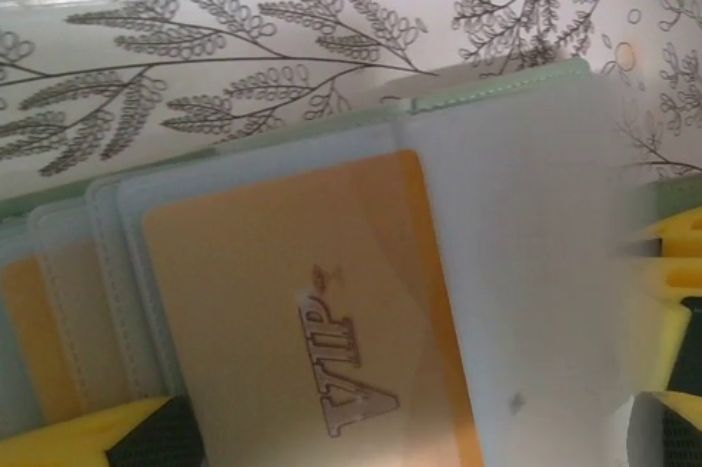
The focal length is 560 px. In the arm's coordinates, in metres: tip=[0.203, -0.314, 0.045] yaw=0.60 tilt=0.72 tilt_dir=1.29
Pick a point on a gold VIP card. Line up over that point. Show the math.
Gold VIP card: at (323, 359)
Going straight down, the gripper lands at: (356, 391)
Error right in the image: about -0.007 m
Error up in the image: about 0.007 m
Image right, in the arm's axes = (cos(yaw), sin(yaw)) = (cos(0.60), sin(0.60)) = (0.825, 0.565)
Image up, in the arm's axes = (-sin(yaw), cos(yaw)) = (-0.565, 0.825)
Move = error right * image right + error up * image up = -0.007 * (0.825, 0.565) + 0.007 * (-0.565, 0.825) = (-0.010, 0.002) m
New position = tip + move = (0.203, -0.314) + (-0.010, 0.002) = (0.193, -0.312) m
Length of the move = sqrt((-0.010)^2 + 0.002^2) = 0.010 m
Lined up before the move (within 0.02 m)? 0.010 < 0.02, so yes
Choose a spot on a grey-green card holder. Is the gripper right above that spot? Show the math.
Grey-green card holder: at (509, 87)
Going straight down, the gripper lands at: (356, 391)
Error right in the image: about 0.048 m
Error up in the image: about 0.065 m
Image right, in the arm's axes = (cos(yaw), sin(yaw)) = (cos(0.60), sin(0.60)) = (0.825, 0.565)
Image up, in the arm's axes = (-sin(yaw), cos(yaw)) = (-0.565, 0.825)
Move = error right * image right + error up * image up = 0.048 * (0.825, 0.565) + 0.065 * (-0.565, 0.825) = (0.003, 0.081) m
New position = tip + move = (0.203, -0.314) + (0.003, 0.081) = (0.206, -0.233) m
Length of the move = sqrt(0.003^2 + 0.081^2) = 0.081 m
Lined up (within 0.02 m)? 0.081 >= 0.02, so no
